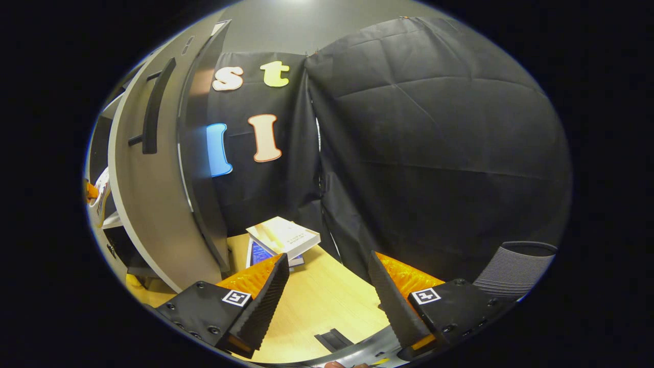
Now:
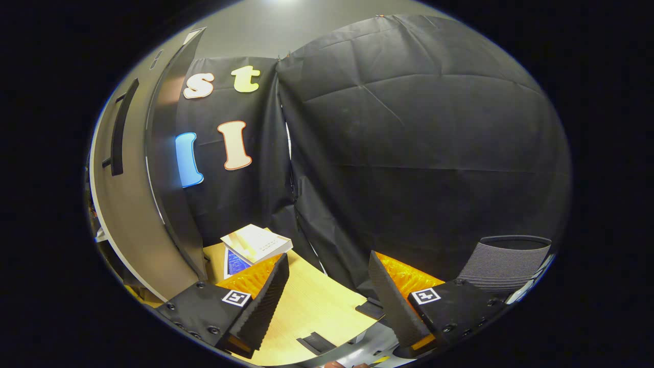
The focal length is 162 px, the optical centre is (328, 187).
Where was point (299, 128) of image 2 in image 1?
[330, 124]
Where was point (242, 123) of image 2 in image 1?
[273, 117]
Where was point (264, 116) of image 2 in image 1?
[295, 111]
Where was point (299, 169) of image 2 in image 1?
[328, 165]
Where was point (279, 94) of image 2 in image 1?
[309, 90]
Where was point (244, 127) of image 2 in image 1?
[275, 120]
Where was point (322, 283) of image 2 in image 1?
[346, 279]
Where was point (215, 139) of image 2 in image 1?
[245, 131]
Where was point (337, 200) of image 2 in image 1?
[366, 197]
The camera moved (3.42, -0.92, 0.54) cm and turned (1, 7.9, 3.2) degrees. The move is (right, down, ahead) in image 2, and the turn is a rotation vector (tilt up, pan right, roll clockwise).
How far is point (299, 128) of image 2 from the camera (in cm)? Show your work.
Match in image 1: (330, 124)
Lens distortion: too large to triangulate
Estimated depth ≈ 80.4 cm
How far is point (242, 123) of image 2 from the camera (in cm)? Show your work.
Match in image 1: (273, 117)
Lens distortion: too large to triangulate
Estimated depth ≈ 75.9 cm
